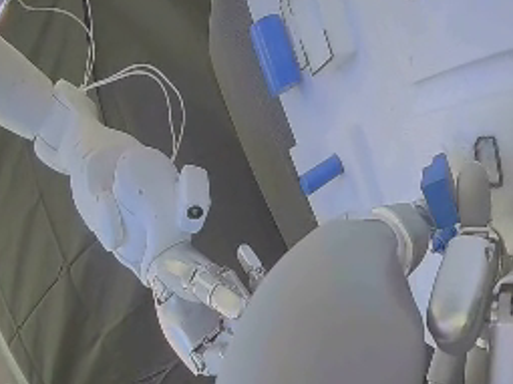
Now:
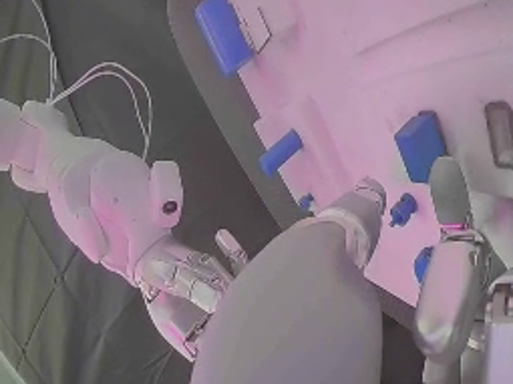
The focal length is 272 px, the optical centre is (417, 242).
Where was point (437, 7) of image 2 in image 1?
[508, 41]
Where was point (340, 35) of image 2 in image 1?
[406, 61]
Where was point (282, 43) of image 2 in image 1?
[338, 69]
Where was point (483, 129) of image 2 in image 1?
out of view
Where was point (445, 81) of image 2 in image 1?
[508, 109]
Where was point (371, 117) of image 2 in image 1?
[424, 145]
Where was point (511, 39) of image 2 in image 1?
out of view
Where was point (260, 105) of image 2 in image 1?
[298, 132]
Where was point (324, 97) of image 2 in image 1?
[375, 124]
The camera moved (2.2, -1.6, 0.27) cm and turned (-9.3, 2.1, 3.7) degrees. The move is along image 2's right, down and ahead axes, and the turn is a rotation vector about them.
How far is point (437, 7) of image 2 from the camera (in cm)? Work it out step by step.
Match in image 1: (508, 41)
Lens distortion: too large to triangulate
Estimated depth ≈ 8.3 cm
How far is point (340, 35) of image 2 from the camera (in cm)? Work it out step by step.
Match in image 1: (406, 61)
Lens distortion: too large to triangulate
Estimated depth ≈ 12.1 cm
